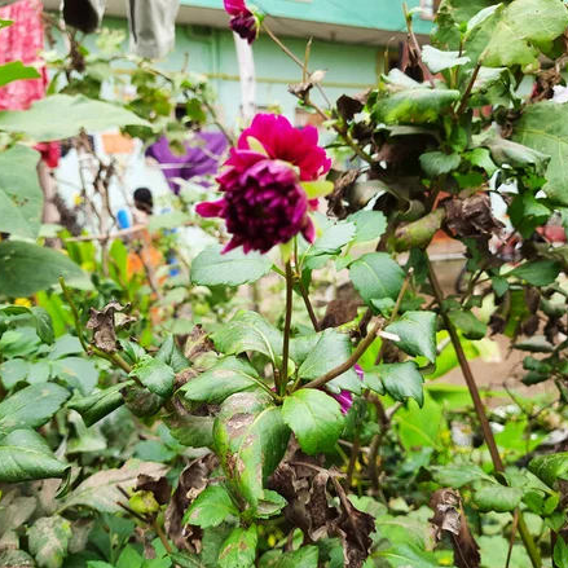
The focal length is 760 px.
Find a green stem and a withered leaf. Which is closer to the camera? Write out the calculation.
Green stem: at (480, 412), depth: about 68.0 cm
Withered leaf: at (185, 500), depth: about 56.0 cm
Depths: 56.0 < 68.0
Closer: withered leaf
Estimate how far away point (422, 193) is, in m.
0.66
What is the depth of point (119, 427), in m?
0.77
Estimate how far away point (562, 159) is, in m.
0.63
